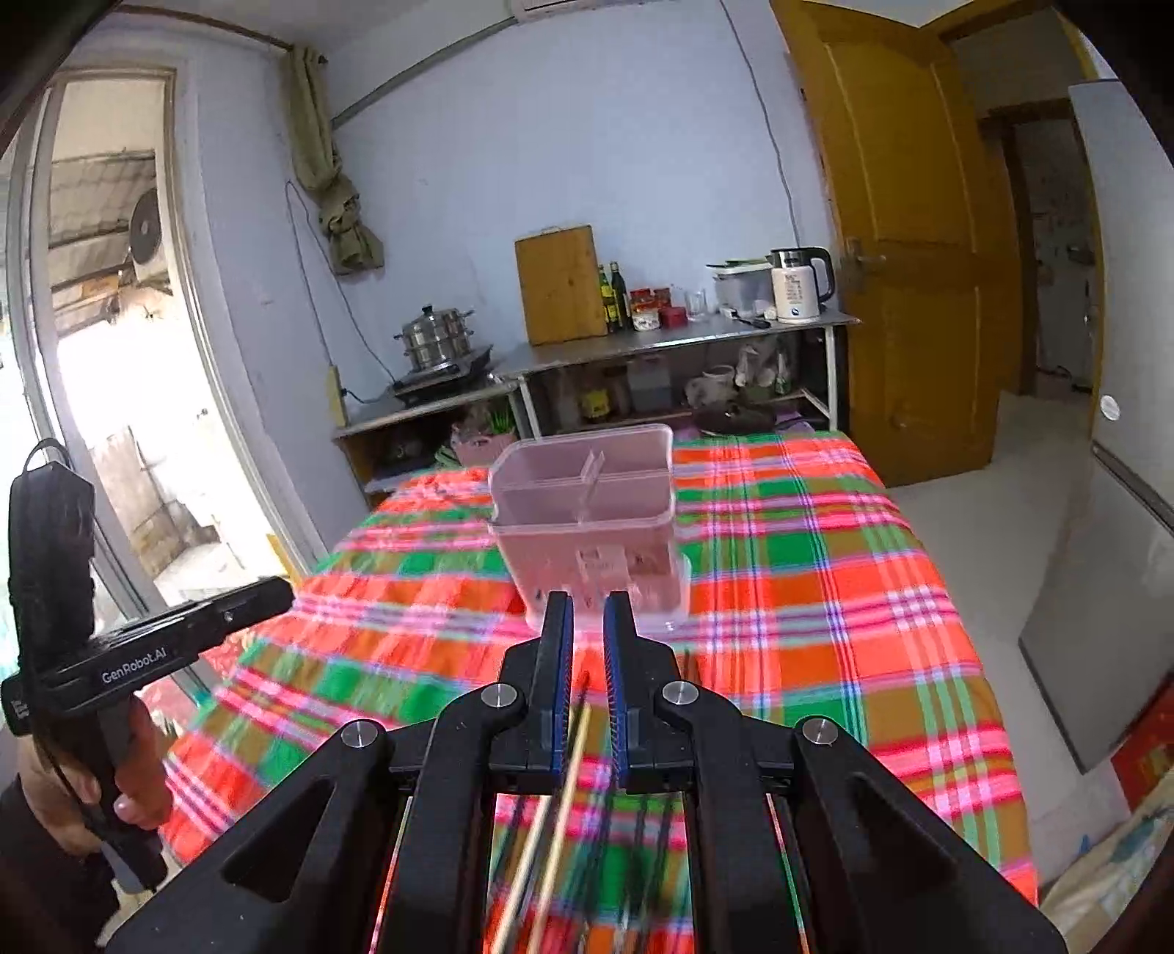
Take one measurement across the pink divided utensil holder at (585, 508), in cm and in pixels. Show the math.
Real size ≈ 17.2 cm
Opposite edges: (575, 434), (600, 629)
Apparent size = √((600 − 575)² + (629 − 434)²) = 197 px
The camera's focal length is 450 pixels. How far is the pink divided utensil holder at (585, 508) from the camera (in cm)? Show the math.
Distance from the camera = focal length × real size / apparent size = 450 × 17.2 / 197 = 39.3 cm
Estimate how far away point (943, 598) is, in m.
0.280
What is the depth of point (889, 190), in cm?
101.1
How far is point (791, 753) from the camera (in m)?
0.064
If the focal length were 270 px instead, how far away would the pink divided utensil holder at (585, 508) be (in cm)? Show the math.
Distance from the camera = focal length × real size / apparent size = 270 × 17.2 / 197 = 23.6 cm
